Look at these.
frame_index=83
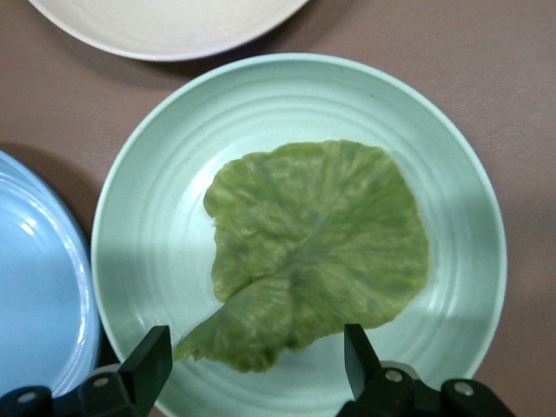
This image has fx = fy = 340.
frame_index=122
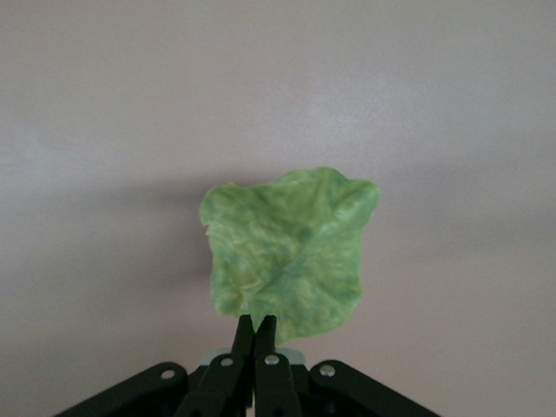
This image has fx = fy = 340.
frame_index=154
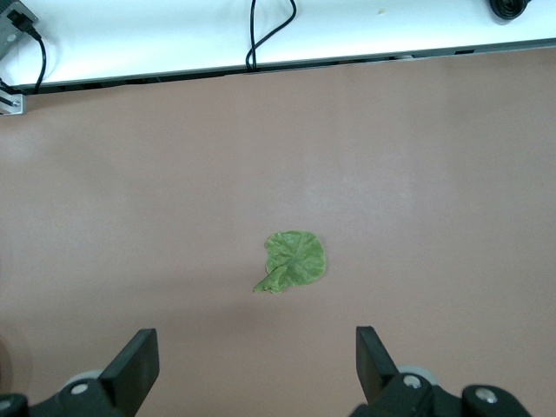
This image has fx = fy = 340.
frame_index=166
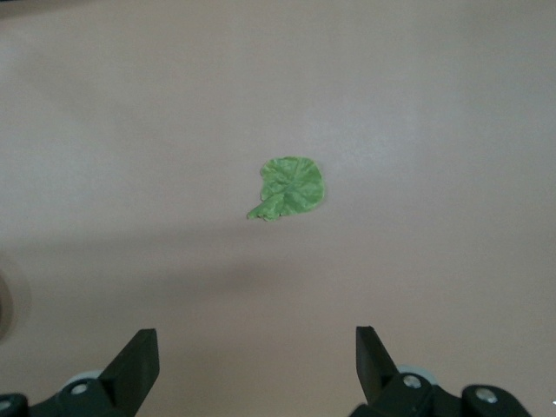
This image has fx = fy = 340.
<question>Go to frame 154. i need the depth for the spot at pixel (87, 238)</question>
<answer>Around 643 mm.</answer>
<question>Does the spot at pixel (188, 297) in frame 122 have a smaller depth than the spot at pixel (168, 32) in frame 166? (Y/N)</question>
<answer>Y.</answer>
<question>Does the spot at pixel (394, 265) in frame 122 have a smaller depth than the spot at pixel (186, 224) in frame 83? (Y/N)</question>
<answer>N.</answer>
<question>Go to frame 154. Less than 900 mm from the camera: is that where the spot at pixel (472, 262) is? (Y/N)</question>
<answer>Y.</answer>
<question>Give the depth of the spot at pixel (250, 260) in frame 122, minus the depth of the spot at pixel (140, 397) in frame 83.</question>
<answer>41 mm.</answer>
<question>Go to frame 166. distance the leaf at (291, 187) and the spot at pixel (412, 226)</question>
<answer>Around 224 mm.</answer>
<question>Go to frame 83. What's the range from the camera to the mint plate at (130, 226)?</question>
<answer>Around 170 mm.</answer>
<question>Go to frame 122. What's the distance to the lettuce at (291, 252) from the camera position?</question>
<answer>Around 159 mm.</answer>
